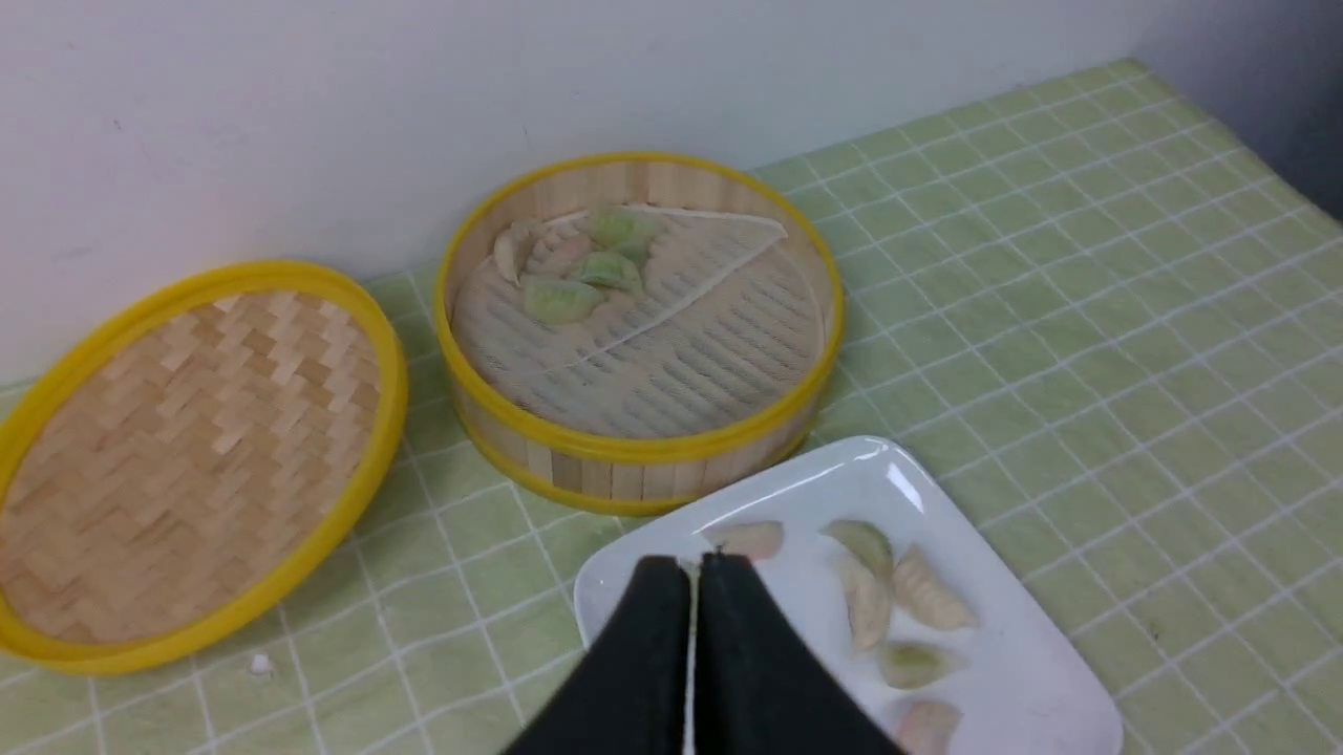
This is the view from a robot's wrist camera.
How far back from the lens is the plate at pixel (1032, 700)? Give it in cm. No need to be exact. 51 centimeters
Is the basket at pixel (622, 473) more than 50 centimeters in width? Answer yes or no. no
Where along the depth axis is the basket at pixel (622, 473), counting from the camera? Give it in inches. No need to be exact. 21 inches
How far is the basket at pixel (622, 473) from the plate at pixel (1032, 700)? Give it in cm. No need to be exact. 25 centimeters
